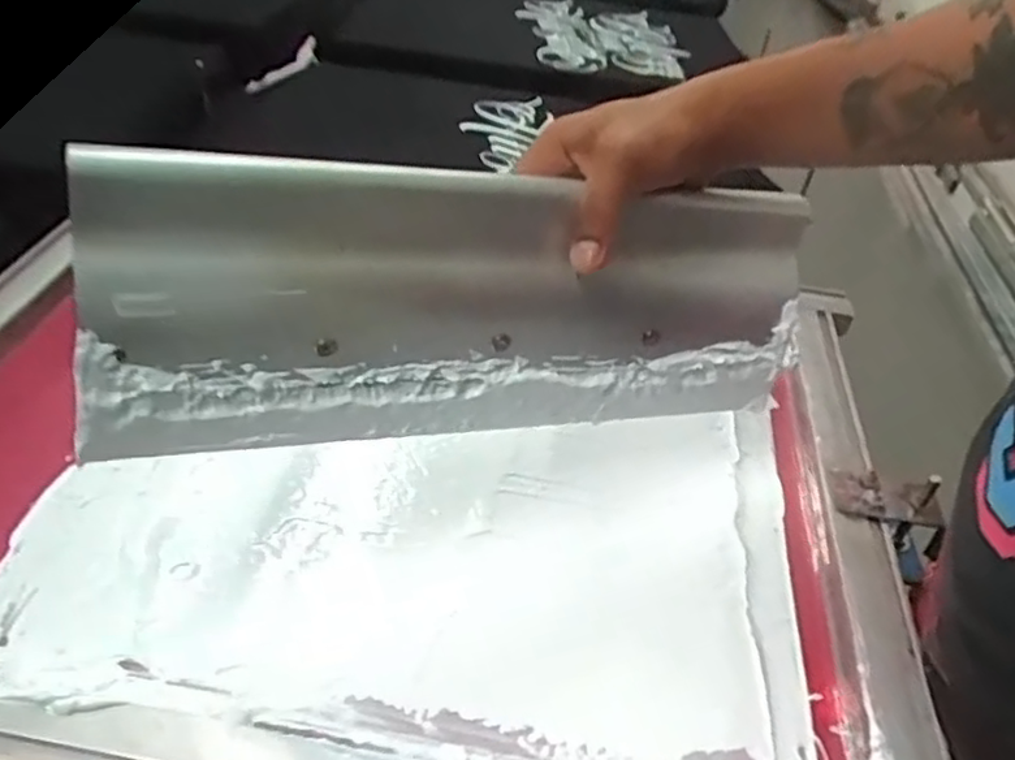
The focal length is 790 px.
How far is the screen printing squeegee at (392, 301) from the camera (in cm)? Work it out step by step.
Endpoints: (74, 292), (798, 292)
Actual size ~ 38.6 cm
Apparent size = 798 - 74 = 724 px
Depth = focal length * actual size / apparent size = 790 * 38.6 / 724 = 42.1 cm
